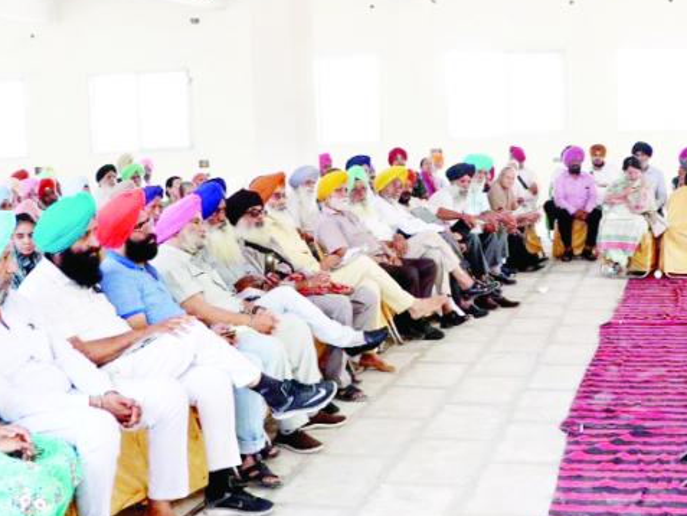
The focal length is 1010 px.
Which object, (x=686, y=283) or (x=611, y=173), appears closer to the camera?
(x=686, y=283)

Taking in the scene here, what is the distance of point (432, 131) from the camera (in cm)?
1275

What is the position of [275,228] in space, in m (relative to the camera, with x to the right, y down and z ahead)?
(-0.36, -0.16, 5.38)

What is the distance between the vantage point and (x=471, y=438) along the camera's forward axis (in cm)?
403

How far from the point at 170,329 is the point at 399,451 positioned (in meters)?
1.05

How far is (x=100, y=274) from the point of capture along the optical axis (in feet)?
11.7

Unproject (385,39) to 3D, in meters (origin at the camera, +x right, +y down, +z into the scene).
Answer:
(0.54, -2.83, 13.11)

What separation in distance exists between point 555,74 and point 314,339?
9.16 meters

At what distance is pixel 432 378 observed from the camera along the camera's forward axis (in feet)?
16.7

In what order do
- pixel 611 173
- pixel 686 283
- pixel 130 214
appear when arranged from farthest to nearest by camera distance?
pixel 611 173
pixel 686 283
pixel 130 214

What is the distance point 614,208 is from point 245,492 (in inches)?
230

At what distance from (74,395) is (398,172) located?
441 centimetres

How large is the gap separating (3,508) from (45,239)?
1146mm

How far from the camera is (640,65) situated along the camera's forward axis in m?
12.8

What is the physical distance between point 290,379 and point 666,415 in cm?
155

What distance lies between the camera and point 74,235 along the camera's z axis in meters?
3.41

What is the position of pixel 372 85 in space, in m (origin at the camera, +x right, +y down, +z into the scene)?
(0.39, -2.29, 13.44)

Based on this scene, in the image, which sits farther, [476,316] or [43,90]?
[43,90]

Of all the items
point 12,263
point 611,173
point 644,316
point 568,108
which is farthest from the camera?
point 568,108

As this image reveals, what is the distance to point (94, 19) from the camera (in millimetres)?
14581

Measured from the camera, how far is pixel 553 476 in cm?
351

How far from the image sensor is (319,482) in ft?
11.9

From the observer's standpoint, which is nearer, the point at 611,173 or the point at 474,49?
the point at 611,173
